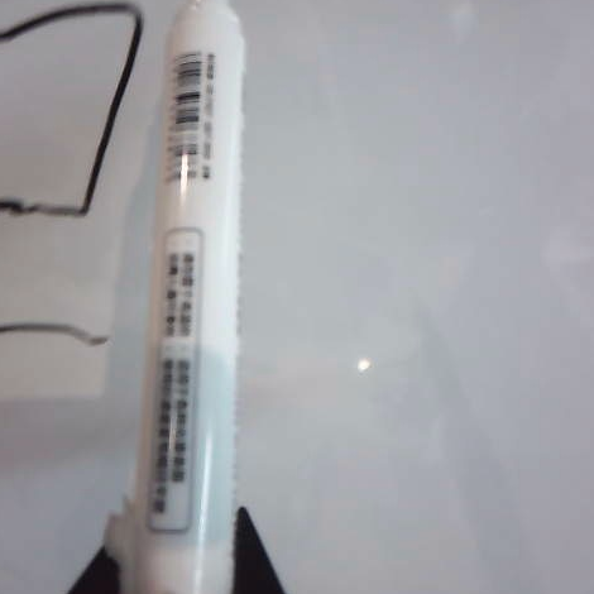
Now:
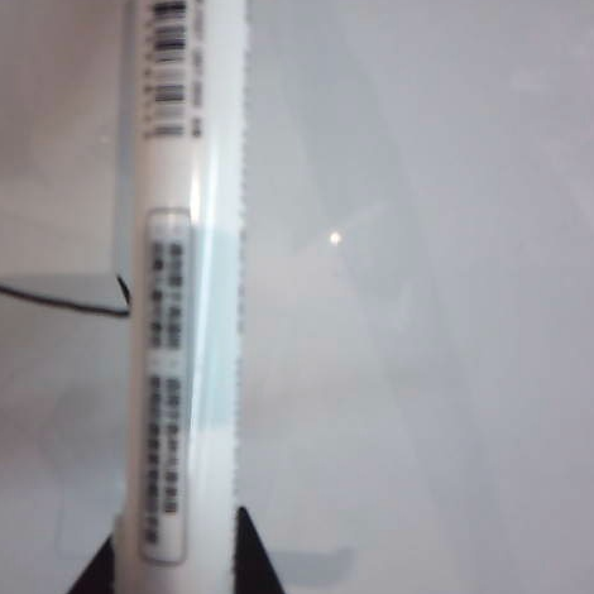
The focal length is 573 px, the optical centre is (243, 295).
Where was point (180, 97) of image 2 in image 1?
moved
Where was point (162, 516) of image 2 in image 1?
moved
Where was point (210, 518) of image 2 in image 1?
moved
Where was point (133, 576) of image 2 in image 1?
on the gripper
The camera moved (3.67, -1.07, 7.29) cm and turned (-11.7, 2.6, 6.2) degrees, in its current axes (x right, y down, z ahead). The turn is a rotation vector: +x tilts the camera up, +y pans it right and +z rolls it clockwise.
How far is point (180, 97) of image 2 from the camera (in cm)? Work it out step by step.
Match in image 1: it moved, so can't triangulate
Depth: about 7.3 cm
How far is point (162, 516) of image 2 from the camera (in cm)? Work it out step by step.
Match in image 1: it moved, so can't triangulate
Depth: about 7.3 cm
